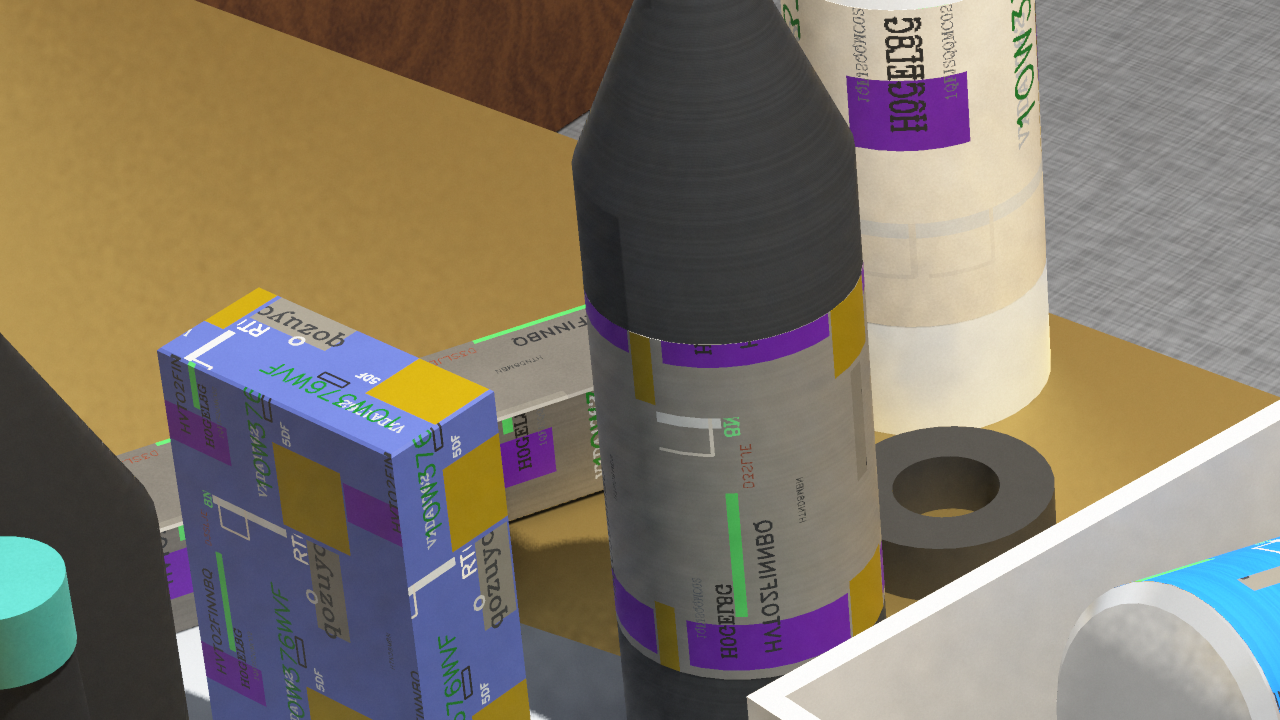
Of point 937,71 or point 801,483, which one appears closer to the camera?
point 801,483

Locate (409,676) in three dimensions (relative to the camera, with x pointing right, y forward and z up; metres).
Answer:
(-0.061, 1.412, -0.084)

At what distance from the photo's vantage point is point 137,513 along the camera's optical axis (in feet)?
3.97

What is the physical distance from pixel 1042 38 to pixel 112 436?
1.57 meters

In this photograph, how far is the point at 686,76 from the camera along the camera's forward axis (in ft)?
4.56

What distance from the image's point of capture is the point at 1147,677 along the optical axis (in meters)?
1.22

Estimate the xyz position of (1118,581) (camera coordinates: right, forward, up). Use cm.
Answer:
(11.7, 131.2, -5.4)

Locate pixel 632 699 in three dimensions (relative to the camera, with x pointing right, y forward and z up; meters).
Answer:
(-0.002, 1.507, -0.096)

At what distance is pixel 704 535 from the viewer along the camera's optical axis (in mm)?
1449

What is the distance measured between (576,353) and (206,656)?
0.20 metres

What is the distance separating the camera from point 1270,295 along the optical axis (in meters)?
2.92

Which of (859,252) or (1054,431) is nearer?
(859,252)

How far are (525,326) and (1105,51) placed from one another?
1559 millimetres

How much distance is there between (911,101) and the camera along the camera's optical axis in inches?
62.10

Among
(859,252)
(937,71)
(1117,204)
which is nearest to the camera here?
(859,252)

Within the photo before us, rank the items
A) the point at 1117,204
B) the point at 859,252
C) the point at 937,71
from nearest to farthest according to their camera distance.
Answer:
the point at 859,252
the point at 937,71
the point at 1117,204

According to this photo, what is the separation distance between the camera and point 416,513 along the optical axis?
4.549 ft

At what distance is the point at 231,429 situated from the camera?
1417mm

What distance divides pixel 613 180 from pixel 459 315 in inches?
12.71

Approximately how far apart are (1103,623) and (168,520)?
0.41 m

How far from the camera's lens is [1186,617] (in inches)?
47.64

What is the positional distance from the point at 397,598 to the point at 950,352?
0.931 feet
